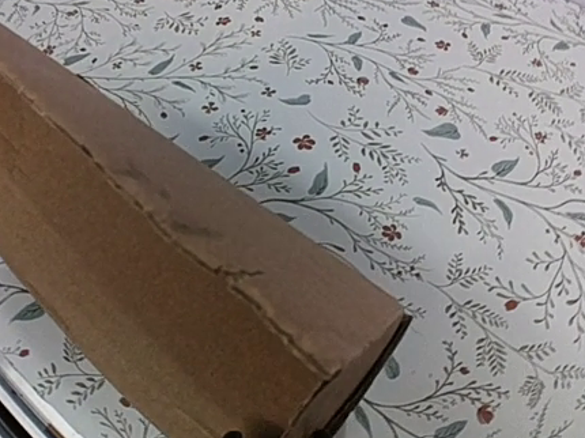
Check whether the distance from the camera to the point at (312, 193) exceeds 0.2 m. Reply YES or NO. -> YES.
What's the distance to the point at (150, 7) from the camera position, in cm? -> Somewhere near 49.3 cm.
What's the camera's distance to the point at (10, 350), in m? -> It's about 0.283 m away.
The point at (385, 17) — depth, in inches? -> About 18.5 in from the camera.
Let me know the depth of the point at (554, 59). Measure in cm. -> Looks like 43.9 cm.
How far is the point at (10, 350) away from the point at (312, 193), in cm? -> Straight line: 25.5 cm.
